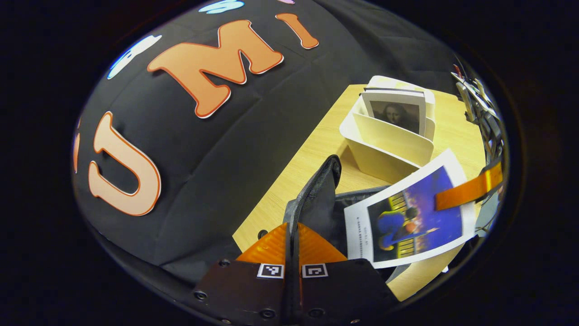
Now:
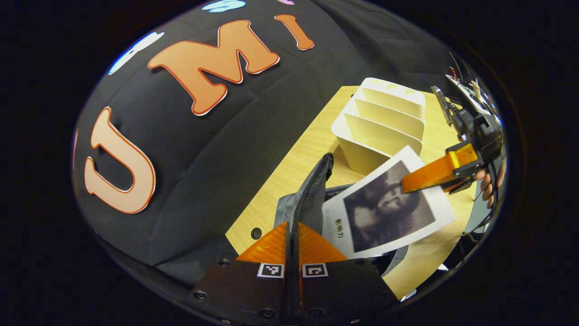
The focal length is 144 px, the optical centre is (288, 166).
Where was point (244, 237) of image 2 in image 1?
[251, 238]
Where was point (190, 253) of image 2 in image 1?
[196, 254]
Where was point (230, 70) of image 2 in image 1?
[232, 71]
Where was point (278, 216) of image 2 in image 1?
[286, 218]
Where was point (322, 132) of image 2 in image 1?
[330, 133]
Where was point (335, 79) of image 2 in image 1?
[342, 78]
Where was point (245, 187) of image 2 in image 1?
[252, 189]
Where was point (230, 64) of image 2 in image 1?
[232, 65]
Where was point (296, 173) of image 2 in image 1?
[304, 174]
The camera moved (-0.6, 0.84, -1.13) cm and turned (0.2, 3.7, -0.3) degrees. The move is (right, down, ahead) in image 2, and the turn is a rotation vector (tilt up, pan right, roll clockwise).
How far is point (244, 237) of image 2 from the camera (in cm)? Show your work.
In image 1: (251, 238)
Lens distortion: too large to triangulate
Depth by eye ≈ 51.6 cm
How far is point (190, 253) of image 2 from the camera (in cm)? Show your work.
In image 1: (196, 254)
Lens distortion: too large to triangulate
Depth by eye ≈ 43.4 cm
